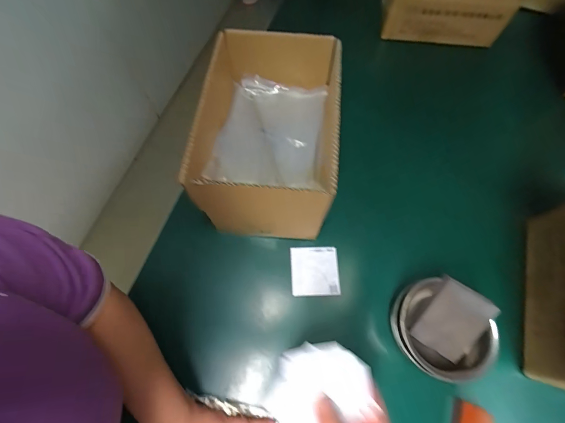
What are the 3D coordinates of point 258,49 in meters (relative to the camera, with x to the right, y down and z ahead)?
(-0.039, -0.261, 0.449)

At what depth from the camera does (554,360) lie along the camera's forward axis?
368mm

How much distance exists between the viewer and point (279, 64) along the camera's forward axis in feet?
1.59

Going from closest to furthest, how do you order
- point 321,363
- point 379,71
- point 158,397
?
point 321,363 → point 158,397 → point 379,71

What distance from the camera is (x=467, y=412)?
15.11 inches

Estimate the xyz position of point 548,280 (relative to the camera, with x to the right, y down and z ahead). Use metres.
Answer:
(0.394, 0.103, 0.413)

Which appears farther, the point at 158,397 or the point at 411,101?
the point at 411,101

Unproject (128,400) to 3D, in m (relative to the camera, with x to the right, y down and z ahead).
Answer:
(-0.175, 0.215, 0.317)

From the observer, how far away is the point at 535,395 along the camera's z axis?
0.41m

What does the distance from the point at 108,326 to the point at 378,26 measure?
771mm

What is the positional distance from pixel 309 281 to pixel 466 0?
0.64 m

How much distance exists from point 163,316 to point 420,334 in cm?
67.1

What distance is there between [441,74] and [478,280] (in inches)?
21.17

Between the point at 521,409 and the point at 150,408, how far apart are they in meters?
0.51

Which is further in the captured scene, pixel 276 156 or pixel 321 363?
pixel 276 156

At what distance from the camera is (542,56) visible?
0.65 meters

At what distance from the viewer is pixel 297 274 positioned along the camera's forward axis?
0.47 meters

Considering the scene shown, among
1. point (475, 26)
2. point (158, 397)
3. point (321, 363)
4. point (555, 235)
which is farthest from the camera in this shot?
point (475, 26)

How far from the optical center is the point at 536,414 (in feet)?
1.32

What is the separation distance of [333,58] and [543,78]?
57.5 cm

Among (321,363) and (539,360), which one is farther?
(539,360)

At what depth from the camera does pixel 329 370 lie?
0.927 ft

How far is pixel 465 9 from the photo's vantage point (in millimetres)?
573
